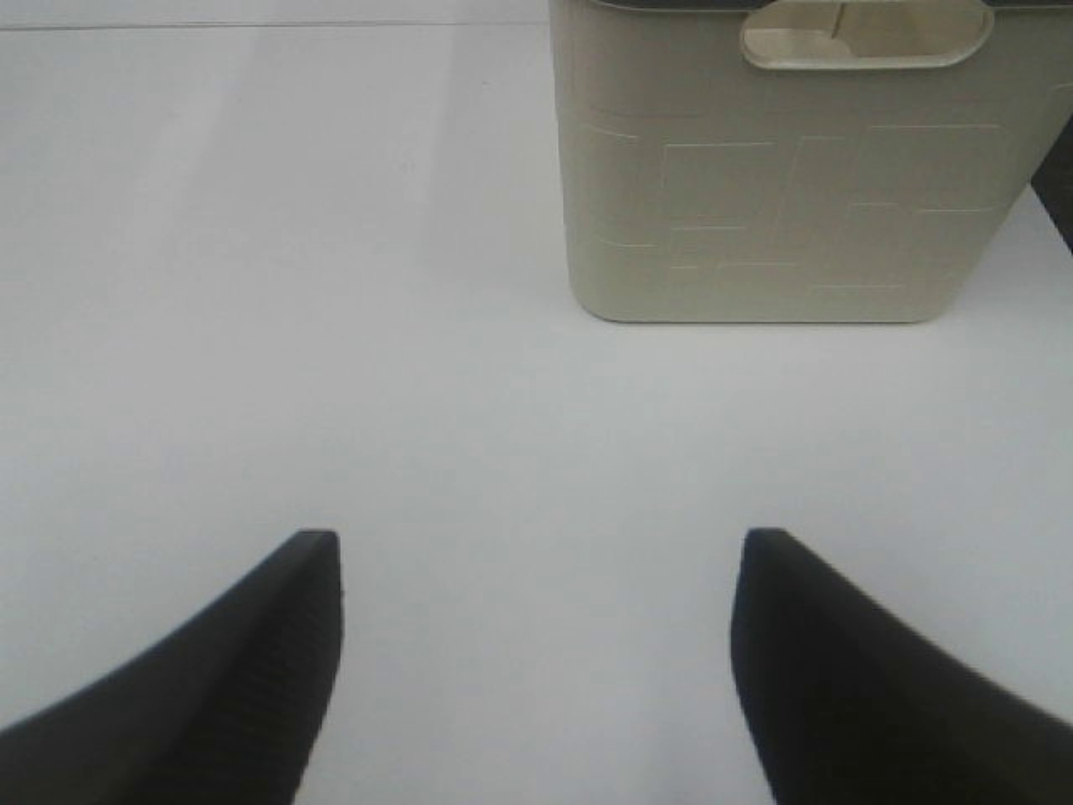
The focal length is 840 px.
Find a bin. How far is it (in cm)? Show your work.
Position in the image: (788, 185)
Endpoints: (560, 161), (1040, 161)
Span in pixels = 1040 - 560 = 480 px
Real span ≈ 19.2 cm
Distance from the camera = focal length * real span / span in pixels = 840 * 19.2 / 480 = 33.6 cm
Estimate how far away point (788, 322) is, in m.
0.426
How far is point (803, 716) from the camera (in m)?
0.096
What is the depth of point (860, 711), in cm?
8.1
